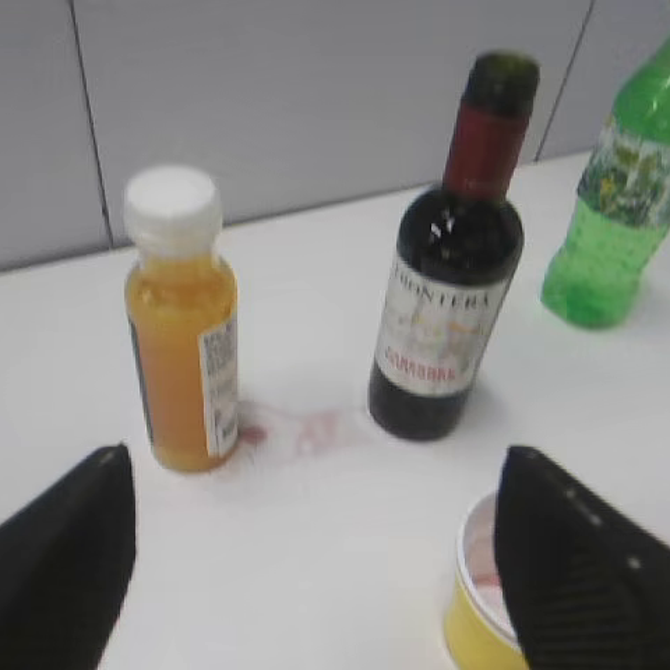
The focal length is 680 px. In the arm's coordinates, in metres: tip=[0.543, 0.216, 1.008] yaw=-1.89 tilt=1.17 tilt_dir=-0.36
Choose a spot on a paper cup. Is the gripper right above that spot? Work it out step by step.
Paper cup: at (480, 635)
Going straight down, the gripper lands: below the image
Offset right in the image ≈ 0.081 m
Offset up in the image ≈ 0.044 m
Image right, in the arm's axes = (cos(yaw), sin(yaw)) = (cos(-1.89), sin(-1.89)) = (-0.314, -0.949)
Image up, in the arm's axes = (-sin(yaw), cos(yaw)) = (0.949, -0.314)
Move = offset right × image right + offset up × image up = 0.081 × (-0.314, -0.949) + 0.044 × (0.949, -0.314) = (0.016, -0.091) m
Target = tip + move = (0.543, 0.216) + (0.016, -0.091) = (0.559, 0.125) m
Distance to move = √(0.016² + (-0.091)²) = 0.092 m
Lined up (within 0.02 m)? 0.092 ≥ 0.02, so no
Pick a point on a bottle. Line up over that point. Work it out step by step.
Bottle: at (458, 250)
Going straight down, the gripper lands: below the image
Offset right in the image ≈ 0.074 m
Offset up in the image ≈ 0.179 m
Image right, in the arm's axes = (cos(yaw), sin(yaw)) = (cos(-1.89), sin(-1.89)) = (-0.314, -0.949)
Image up, in the arm's axes = (-sin(yaw), cos(yaw)) = (0.949, -0.314)
Move = offset right × image right + offset up × image up = 0.074 × (-0.314, -0.949) + 0.179 × (0.949, -0.314) = (0.147, -0.126) m
Target = tip + move = (0.543, 0.216) + (0.147, -0.126) = (0.690, 0.090) m
Distance to move = √(0.147² + (-0.126)²) = 0.194 m
Lined up before moving (within 0.02 m)? 0.194 ≥ 0.02, so no
